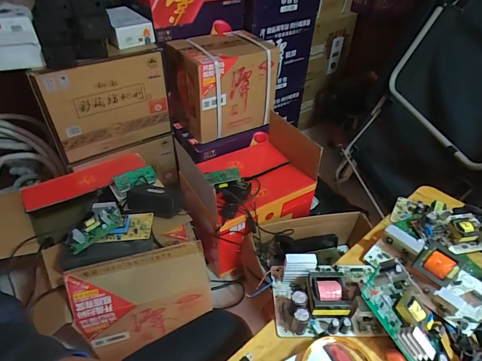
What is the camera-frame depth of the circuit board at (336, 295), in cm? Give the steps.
Edges: (276, 332), (385, 332)
True size across the line of sight ≈ 15.7 cm
Size in pixels = 385 - 276 = 109 px
Focal length ≈ 320 px
Depth = focal length · true size / size in pixels = 320 · 15.7 / 109 = 46.1 cm
